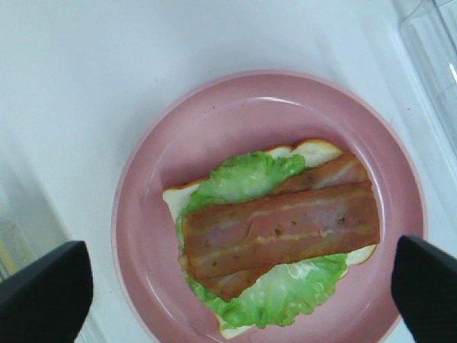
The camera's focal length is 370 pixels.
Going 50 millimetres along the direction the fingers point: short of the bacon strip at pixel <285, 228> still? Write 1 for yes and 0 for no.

1

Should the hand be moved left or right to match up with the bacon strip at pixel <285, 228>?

Easy: right.

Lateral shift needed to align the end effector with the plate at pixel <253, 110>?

1.0 centimetres to the right.

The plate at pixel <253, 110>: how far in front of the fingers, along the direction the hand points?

16.3 centimetres from the fingertips.

